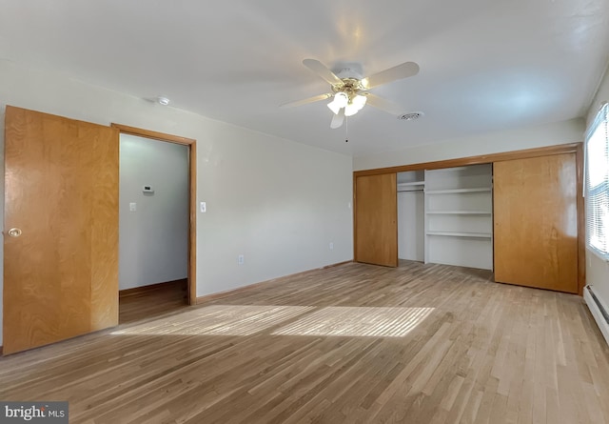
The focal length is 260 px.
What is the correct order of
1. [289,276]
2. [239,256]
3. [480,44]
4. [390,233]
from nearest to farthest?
1. [480,44]
2. [239,256]
3. [289,276]
4. [390,233]

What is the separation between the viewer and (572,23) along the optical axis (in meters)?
1.72

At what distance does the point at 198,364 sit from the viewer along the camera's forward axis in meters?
1.97

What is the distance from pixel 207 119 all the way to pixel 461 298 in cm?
406

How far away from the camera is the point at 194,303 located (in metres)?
3.29

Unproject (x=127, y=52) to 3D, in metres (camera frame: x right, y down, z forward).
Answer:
(-1.36, -1.23, 2.03)

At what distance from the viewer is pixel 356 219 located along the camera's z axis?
5992 mm

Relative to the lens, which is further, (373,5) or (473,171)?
(473,171)

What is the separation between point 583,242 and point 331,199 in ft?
12.3

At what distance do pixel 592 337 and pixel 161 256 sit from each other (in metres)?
5.16

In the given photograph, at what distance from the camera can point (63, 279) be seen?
2.34 meters

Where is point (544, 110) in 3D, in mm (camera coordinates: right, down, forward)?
(2937, -1245, 3217)

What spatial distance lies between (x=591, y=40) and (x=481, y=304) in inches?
106

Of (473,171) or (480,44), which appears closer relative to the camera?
(480,44)

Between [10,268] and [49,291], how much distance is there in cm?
32

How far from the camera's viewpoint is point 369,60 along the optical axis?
211cm

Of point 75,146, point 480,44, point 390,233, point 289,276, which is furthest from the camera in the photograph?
point 390,233

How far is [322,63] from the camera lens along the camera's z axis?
201cm

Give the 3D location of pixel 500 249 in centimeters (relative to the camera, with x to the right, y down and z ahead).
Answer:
(308, 59, 415)

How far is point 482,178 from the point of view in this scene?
5.05 meters

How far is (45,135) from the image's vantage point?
2244mm

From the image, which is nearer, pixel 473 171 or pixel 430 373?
pixel 430 373

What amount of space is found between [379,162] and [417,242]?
6.57 ft
